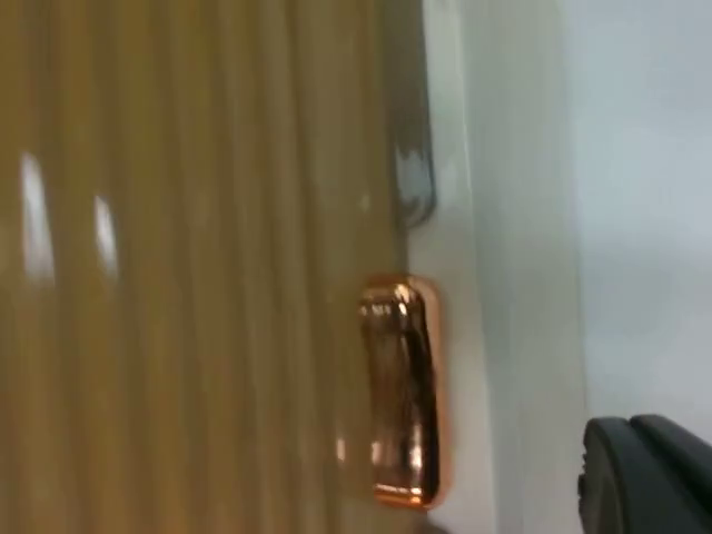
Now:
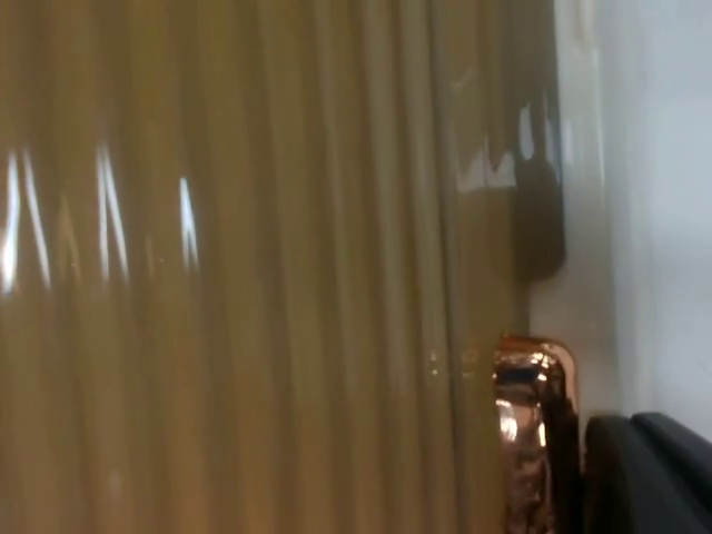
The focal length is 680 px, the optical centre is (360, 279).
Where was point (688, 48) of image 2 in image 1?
[598, 44]
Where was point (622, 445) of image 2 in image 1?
on the gripper
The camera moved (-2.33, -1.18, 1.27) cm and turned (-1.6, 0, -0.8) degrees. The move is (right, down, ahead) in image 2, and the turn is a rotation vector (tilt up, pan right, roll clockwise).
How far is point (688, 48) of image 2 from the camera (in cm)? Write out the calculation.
Match in image 1: (598, 44)
Lens distortion: small
Without the rotation = (598, 44) rotated by (1.6, 0, 0.8) degrees = (604, 26)
Parallax in x = 604 - 688 = -84 px
Pixels from centre = 604 - 360 = 244 px
Depth = (focal length * move right - pixels from centre * move ahead) / parallax = (680 * (-2.33) - 244 * 1.27) / (-84) = (-1584.4 - 309.88) / (-84) = -1894.28 / (-84) = 22.6 cm
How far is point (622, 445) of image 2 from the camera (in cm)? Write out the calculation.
Match in image 1: it moves with the camera, so can't triangulate
Estimated depth ~ 12.6 cm
